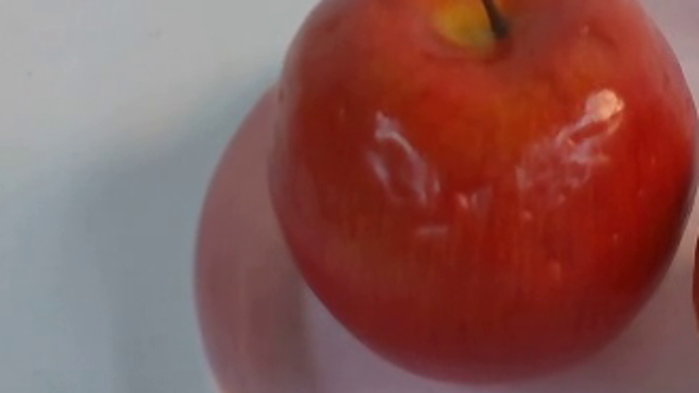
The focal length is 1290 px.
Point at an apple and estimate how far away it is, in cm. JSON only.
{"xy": [485, 141], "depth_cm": 20.7}
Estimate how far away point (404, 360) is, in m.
0.23
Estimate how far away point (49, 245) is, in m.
0.28
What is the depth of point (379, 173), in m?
0.21
